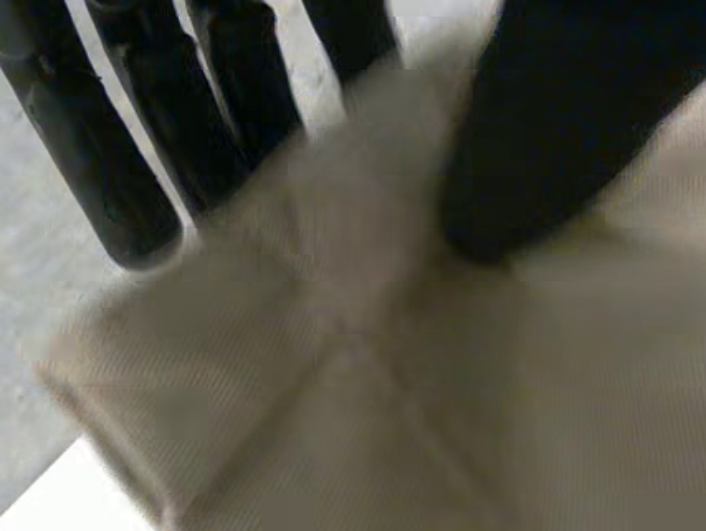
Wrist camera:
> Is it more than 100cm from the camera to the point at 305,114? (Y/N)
N.
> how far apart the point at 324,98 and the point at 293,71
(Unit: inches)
Best guess: 1.5in.
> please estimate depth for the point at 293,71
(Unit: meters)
That's 0.589m.
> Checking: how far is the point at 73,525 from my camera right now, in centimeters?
37.2cm from the camera.
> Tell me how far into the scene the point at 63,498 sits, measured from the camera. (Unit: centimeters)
Maybe 40.6cm.
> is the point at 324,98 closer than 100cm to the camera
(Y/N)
Y.
